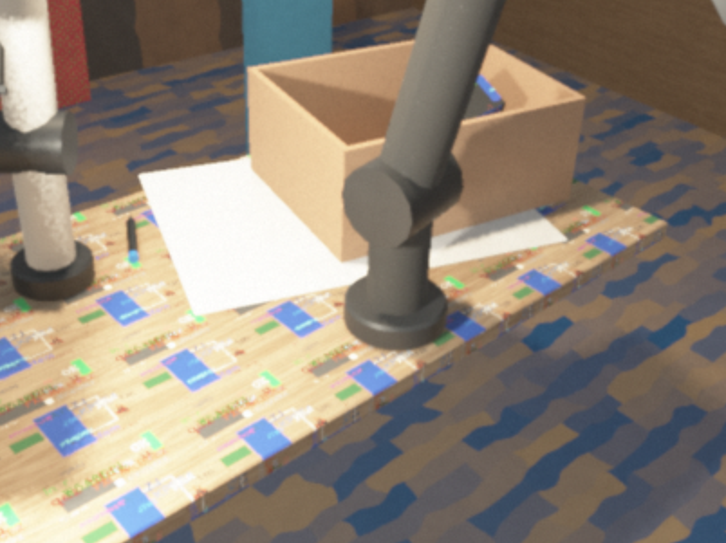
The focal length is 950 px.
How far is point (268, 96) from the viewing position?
1.353 metres

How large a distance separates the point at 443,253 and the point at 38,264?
526 millimetres

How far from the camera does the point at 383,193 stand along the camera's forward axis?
1.024 meters

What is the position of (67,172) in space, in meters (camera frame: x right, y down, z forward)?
(-0.344, -0.117, 1.111)

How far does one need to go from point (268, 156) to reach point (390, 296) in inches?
15.67

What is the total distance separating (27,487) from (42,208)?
0.348 metres

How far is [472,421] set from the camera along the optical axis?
2.320 meters

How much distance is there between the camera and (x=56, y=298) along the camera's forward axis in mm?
1183

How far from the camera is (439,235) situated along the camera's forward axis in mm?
1345

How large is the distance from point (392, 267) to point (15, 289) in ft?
1.569

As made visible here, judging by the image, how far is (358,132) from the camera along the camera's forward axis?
60.90 inches

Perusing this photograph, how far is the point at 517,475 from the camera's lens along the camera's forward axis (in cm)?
217.9

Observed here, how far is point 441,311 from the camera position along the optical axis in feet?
3.739

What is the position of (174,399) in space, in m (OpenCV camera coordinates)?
(-0.204, 0.138, 1.049)

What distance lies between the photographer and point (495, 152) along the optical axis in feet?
4.320

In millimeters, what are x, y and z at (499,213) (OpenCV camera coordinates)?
(201, -85, 1385)
